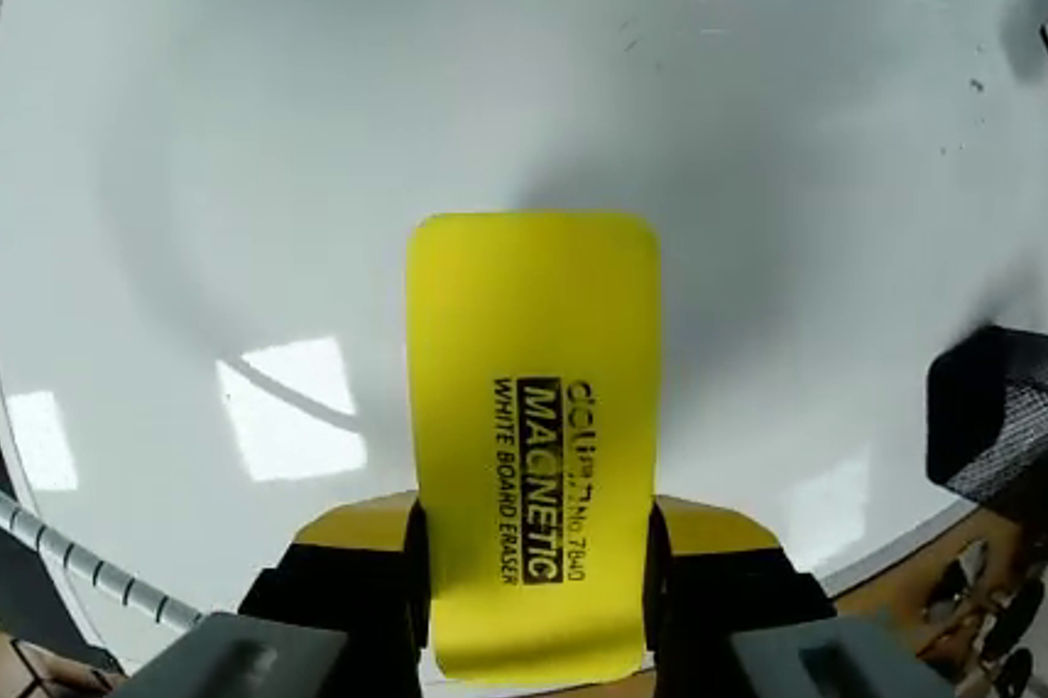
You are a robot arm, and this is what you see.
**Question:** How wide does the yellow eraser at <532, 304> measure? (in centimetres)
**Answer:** 4.4cm.

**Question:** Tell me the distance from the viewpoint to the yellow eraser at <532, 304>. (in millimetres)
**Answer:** 91mm.

